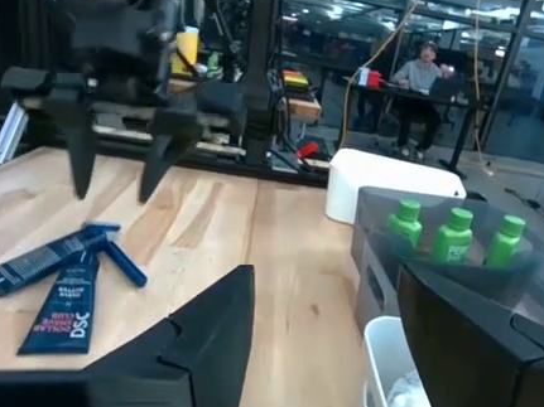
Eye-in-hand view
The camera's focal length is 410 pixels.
Would you need to slide right to line up with the green Pert bottle seen at (504, 246)? Return a boolean.
true
How far from the camera would you say the green Pert bottle seen at (504, 246) is?
approx. 434 mm
